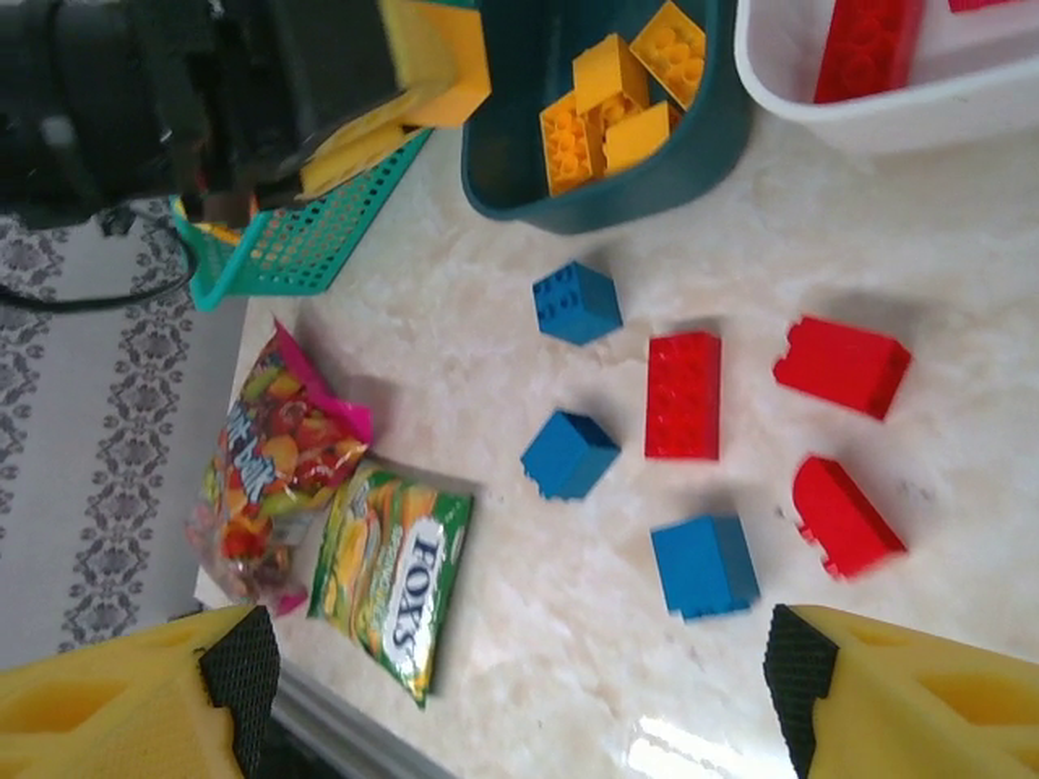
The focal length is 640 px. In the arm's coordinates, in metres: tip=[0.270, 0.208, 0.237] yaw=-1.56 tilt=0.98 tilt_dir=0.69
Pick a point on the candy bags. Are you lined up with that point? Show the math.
Candy bags: pixel (390, 576)
Going straight down, the gripper lands at: (906, 587)
Offset right in the image ≈ -0.300 m
Offset up in the image ≈ 0.001 m
Image right, in the arm's axes = (cos(yaw), sin(yaw)) = (cos(-1.56), sin(-1.56)) = (0.011, -1.000)
Image up, in the arm's axes = (-sin(yaw), cos(yaw)) = (1.000, 0.011)
Move = offset right * image right + offset up * image up = -0.300 * (0.011, -1.000) + 0.001 * (1.000, 0.011) = (-0.002, 0.300) m
New position = tip + move = (0.270, 0.208) + (-0.002, 0.300) = (0.268, 0.508) m
Distance to move = sqrt((-0.002)^2 + 0.300^2) = 0.300 m
Lined up (within 0.02 m)? 0.300 >= 0.02, so no
